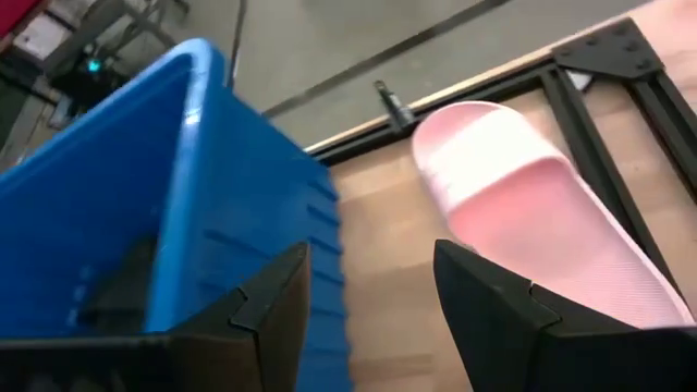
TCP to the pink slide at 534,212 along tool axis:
149 millimetres
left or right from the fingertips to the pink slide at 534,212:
right
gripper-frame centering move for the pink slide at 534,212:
131 millimetres right and 52 millimetres down
